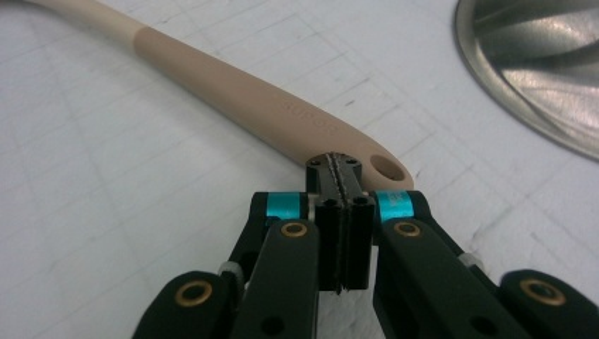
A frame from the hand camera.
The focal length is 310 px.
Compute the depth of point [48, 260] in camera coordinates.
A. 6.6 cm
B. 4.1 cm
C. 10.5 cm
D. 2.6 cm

C. 10.5 cm

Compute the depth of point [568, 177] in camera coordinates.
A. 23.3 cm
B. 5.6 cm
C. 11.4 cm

C. 11.4 cm

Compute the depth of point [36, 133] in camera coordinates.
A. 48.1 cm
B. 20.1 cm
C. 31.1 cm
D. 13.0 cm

D. 13.0 cm

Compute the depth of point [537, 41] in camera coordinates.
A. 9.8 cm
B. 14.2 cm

B. 14.2 cm

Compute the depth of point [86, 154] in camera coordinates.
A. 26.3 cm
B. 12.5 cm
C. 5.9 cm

B. 12.5 cm

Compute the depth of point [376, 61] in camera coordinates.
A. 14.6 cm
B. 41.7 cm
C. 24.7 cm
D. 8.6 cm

A. 14.6 cm

